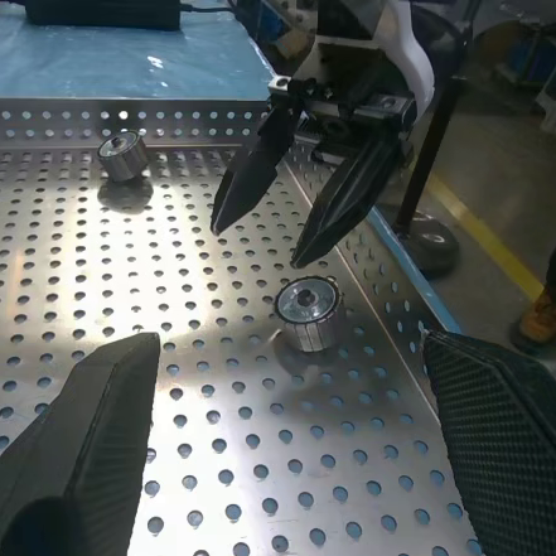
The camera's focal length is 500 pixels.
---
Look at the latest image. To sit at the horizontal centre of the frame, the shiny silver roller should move right.
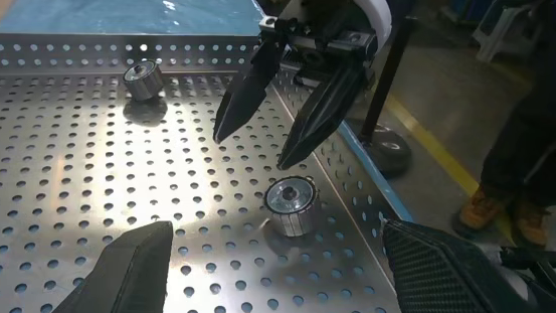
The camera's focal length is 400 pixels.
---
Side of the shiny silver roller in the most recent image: left.
